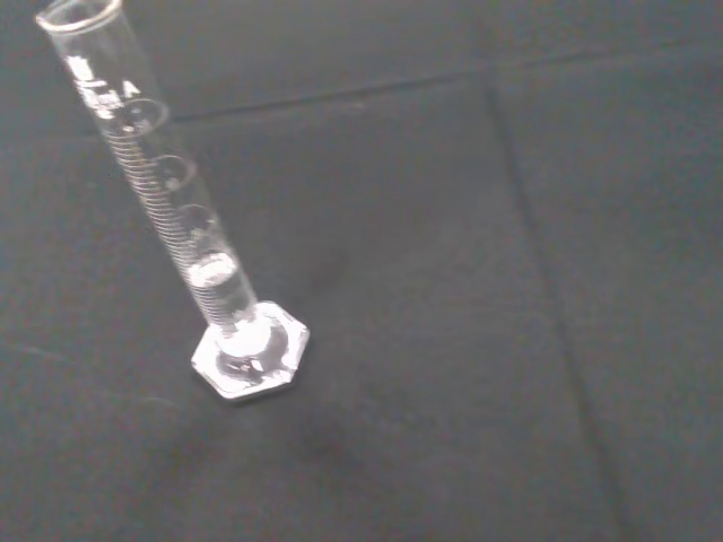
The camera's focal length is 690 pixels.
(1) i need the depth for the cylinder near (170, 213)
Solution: 28.8 cm.
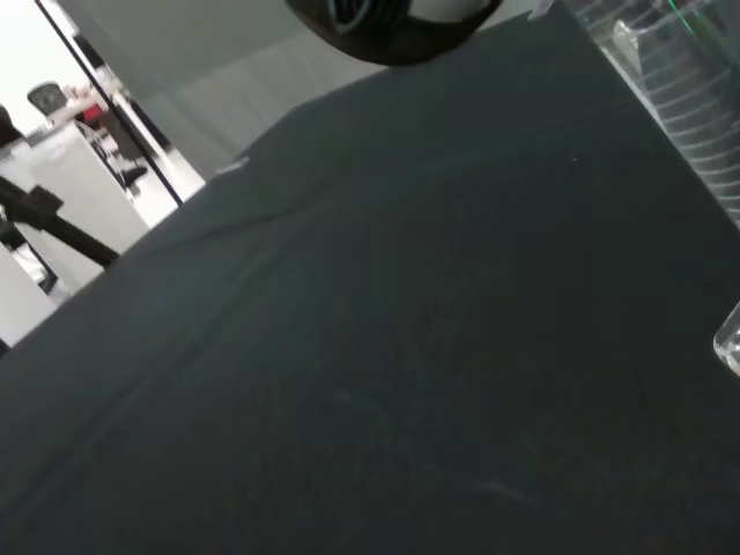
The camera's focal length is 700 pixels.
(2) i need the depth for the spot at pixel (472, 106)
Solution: 52.0 cm.
